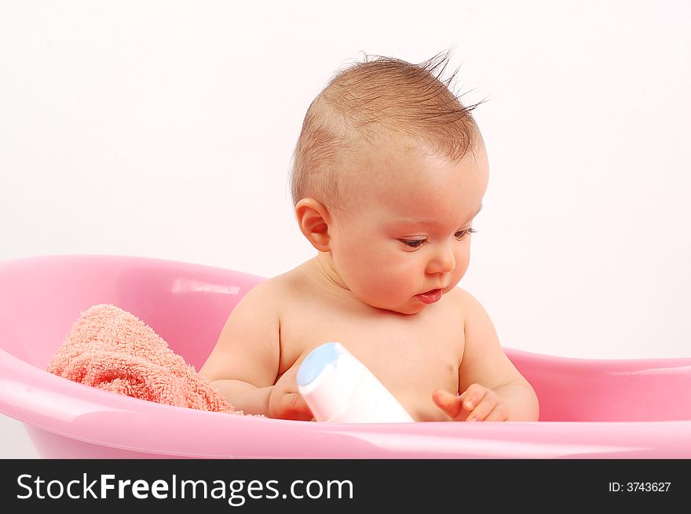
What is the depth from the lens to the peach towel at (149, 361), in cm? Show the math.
Edge pixels: (52, 358), (238, 413)
Actual span across the line of sight ≈ 11.6 cm
Apparent span = √((238 - 52)² + (413 - 358)²) = 194 px
Focal length ≈ 1820 px
Depth = focal length × actual span / apparent span = 1820 × 11.6 / 194 = 108.8 cm
